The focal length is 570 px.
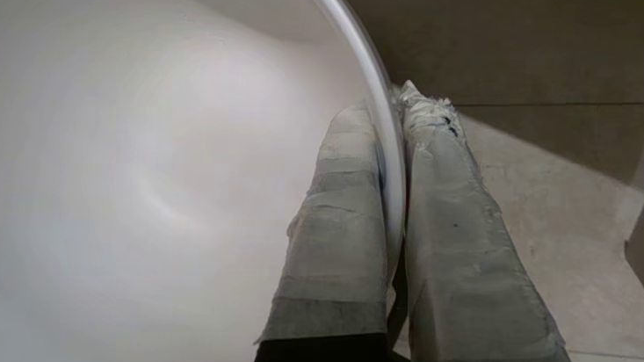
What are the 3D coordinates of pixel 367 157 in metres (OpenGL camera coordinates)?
(0.008, 0.004, -0.105)

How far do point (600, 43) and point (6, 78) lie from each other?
2.273 ft

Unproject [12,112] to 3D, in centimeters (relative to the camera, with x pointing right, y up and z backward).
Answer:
(-7.9, 1.8, -14.7)

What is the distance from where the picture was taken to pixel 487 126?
736mm

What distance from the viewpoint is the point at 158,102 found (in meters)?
0.16

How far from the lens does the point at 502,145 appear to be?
73.6 centimetres

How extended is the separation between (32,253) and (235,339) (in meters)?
0.06

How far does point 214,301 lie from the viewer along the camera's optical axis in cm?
15.9

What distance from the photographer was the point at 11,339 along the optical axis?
0.14 m

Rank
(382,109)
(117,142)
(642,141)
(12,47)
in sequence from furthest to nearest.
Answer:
(642,141) → (117,142) → (12,47) → (382,109)

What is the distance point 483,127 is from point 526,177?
0.09 metres

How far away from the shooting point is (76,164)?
0.16 m

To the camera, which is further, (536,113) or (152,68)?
(536,113)

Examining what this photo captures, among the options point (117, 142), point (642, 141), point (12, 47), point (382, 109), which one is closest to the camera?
point (382, 109)

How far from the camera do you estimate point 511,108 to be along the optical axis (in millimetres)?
722

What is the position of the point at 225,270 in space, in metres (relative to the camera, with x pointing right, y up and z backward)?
(-0.027, -0.025, -0.163)

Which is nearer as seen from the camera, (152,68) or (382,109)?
(382,109)

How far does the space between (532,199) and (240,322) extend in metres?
0.66

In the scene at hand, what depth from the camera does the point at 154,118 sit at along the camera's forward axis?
16.5 cm

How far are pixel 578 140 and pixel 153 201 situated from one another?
659 mm

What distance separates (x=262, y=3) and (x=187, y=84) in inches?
1.48

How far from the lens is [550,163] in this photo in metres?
0.72

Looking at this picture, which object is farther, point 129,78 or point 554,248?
point 554,248
